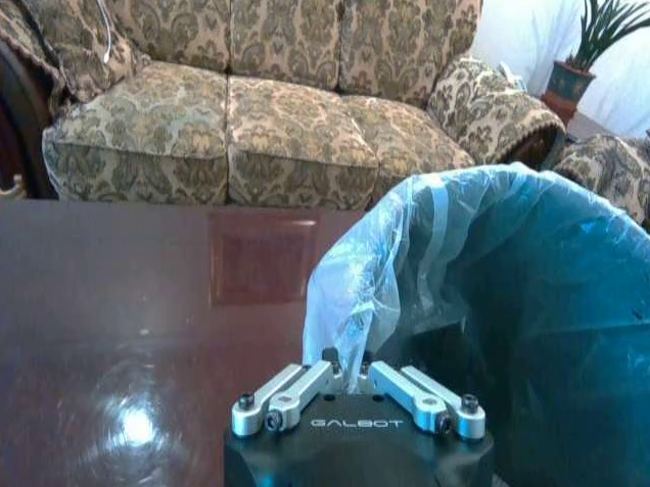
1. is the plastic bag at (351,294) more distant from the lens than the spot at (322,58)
nope
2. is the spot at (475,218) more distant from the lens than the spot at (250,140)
nope
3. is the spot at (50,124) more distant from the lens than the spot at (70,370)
yep
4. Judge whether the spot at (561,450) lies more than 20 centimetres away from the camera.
yep
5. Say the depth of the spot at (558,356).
Looks like 27.0 centimetres.
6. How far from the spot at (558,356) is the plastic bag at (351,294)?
I get 19.4 centimetres.
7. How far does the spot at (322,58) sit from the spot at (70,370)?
roughly 142.3 centimetres
